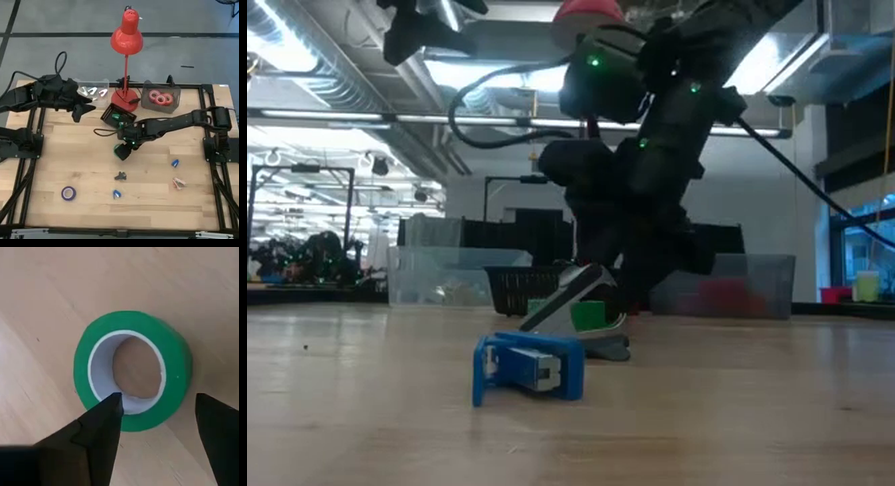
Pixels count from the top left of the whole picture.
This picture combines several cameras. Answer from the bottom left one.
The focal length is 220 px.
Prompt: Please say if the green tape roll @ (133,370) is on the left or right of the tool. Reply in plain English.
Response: Horizontally, the green tape roll @ (133,370) is offset from the gripper to the left.

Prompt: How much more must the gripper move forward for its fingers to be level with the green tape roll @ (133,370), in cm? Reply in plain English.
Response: Only counting the approach direction, the green tape roll @ (133,370) is forward of the fingertip plane by 2.2cm.

